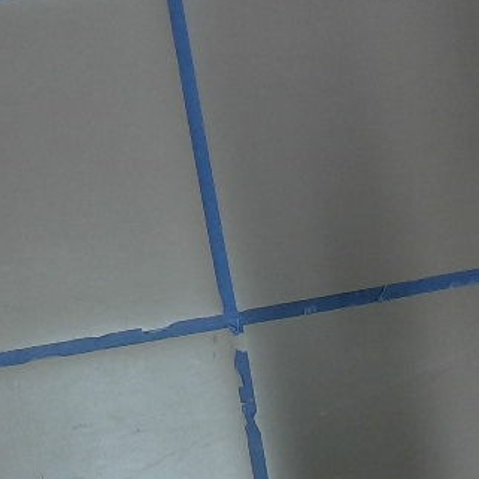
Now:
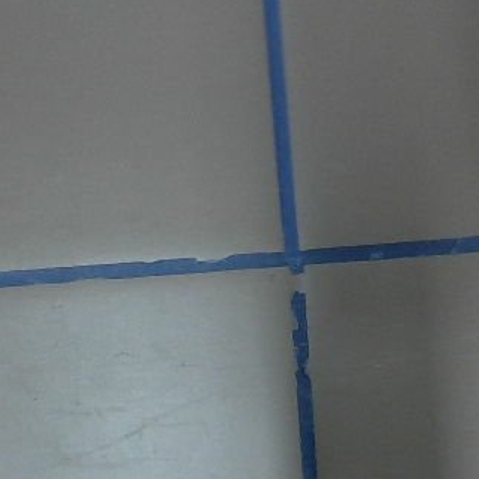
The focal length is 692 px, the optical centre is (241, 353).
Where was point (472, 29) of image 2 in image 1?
[372, 96]
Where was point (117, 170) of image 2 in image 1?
[59, 256]
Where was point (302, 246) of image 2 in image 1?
[239, 308]
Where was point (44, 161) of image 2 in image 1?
out of view
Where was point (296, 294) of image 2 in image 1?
[238, 353]
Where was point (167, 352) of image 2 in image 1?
[122, 420]
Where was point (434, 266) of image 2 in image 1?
[364, 315]
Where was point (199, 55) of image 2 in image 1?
[125, 144]
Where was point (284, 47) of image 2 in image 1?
[202, 129]
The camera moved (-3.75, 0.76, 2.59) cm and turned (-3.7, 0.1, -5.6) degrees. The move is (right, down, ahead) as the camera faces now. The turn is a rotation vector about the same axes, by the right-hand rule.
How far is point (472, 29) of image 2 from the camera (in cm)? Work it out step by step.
Same point in image 1: (372, 96)
Lens distortion: small
Corrected for the turn = (372, 96) rotated by (3.7, -0.1, 5.6) degrees = (401, 59)
Parallax in x = 401 − 472 = -71 px
Pixels from centre = 401 − 241 = 160 px
Depth = (focal length × move right − pixels from centre × move ahead) ÷ parallax = (692 × (-3.75) − 160 × 2.59) ÷ (-71) = (-2595 − 414.4) ÷ (-71) = -3009.4 ÷ (-71) = 42.4 cm
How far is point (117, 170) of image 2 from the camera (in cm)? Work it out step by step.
Same point in image 1: (59, 256)
Lens distortion: small
Corrected for the turn = (59, 256) rotated by (3.7, -0.1, 5.6) degrees = (68, 192)
Parallax in x = 68 − 117 = -49 px
Pixels from centre = 68 − 241 = -173 px
Depth = (focal length × move right − pixels from centre × move ahead) ÷ parallax = (692 × (-3.75) − (-173) × 2.59) ÷ (-49) = (-2595 − (-448.07)) ÷ (-49) = -2146.93 ÷ (-49) = 43.8 cm
